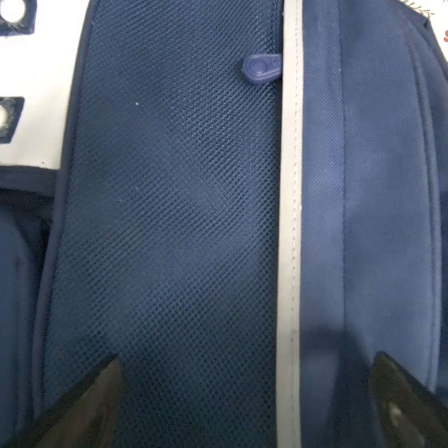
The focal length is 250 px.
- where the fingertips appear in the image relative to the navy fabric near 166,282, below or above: Below.
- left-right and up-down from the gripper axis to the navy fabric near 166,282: Left 0.03 m, up 0.02 m.
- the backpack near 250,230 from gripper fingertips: 0.05 m.
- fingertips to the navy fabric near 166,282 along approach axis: 0.02 m.
